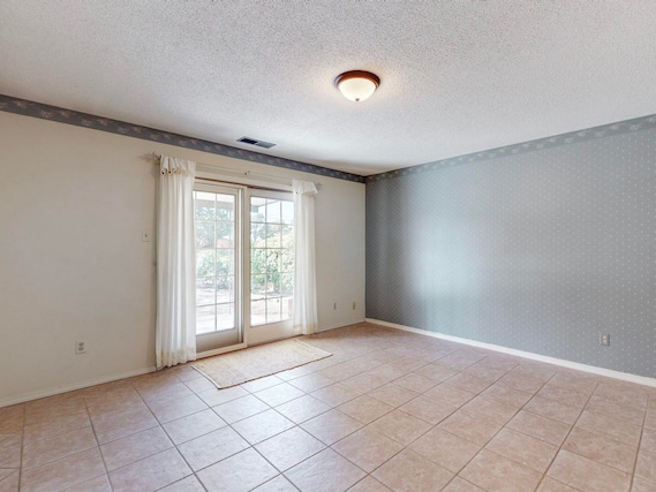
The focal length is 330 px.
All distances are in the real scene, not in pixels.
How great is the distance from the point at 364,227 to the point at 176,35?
4.24m

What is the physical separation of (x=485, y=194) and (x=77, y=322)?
4.76 metres

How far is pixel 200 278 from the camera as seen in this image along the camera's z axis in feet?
13.0

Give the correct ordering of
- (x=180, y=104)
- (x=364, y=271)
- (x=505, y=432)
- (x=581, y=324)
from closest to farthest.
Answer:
(x=505, y=432)
(x=180, y=104)
(x=581, y=324)
(x=364, y=271)

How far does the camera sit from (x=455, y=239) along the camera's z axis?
4565 mm

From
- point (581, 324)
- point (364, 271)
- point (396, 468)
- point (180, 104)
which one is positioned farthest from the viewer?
point (364, 271)

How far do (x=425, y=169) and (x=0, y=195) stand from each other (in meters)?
4.74

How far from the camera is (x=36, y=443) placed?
2280 millimetres

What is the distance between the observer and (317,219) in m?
5.12

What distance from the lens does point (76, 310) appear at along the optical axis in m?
3.11

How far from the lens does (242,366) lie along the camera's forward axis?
12.0 feet

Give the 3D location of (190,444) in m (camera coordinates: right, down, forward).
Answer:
(-0.93, 1.35, 2.26)

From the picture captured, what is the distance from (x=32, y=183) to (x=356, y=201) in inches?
163

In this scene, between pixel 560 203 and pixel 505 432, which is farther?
pixel 560 203

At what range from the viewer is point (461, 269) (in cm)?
451

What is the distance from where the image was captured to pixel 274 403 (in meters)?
2.83

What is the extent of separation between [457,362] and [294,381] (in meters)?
1.88

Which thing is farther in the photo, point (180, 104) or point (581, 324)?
point (581, 324)

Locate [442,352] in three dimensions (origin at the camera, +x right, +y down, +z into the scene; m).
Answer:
(1.45, 1.34, 4.11)

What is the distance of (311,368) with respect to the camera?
11.9ft

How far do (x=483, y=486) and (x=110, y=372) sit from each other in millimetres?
3357

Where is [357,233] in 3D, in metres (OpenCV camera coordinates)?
(0.53, -0.22, 5.71)
